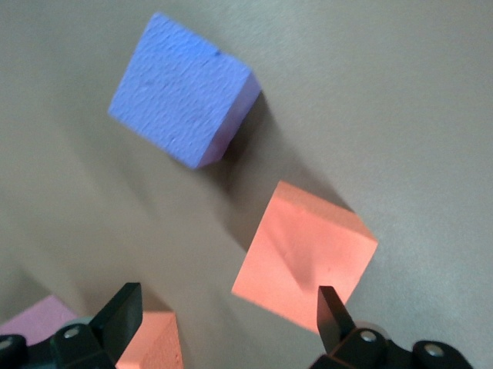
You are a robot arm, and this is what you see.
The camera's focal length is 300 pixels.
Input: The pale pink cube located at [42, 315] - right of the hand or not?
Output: no
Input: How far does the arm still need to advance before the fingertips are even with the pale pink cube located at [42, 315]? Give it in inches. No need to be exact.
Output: Roughly 3 inches.
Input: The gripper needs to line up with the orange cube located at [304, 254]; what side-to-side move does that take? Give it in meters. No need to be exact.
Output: 0.04 meters to the right, more or less.
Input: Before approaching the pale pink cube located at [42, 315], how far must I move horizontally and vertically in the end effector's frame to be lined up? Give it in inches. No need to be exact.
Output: The gripper should go 6 inches to the left and 2 inches down.
